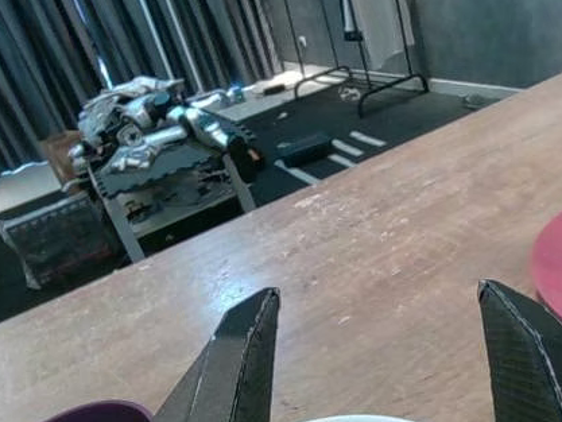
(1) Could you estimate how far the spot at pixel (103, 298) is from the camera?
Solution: About 51 centimetres
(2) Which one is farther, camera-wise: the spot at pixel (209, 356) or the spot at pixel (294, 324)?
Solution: The spot at pixel (294, 324)
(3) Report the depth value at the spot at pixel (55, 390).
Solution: About 40 centimetres
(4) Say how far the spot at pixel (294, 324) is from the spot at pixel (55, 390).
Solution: About 18 centimetres
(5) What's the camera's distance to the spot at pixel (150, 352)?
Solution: About 41 centimetres
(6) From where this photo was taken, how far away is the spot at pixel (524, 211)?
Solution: About 44 centimetres
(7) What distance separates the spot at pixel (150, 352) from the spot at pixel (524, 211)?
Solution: About 32 centimetres
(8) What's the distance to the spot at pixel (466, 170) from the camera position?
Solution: About 54 centimetres
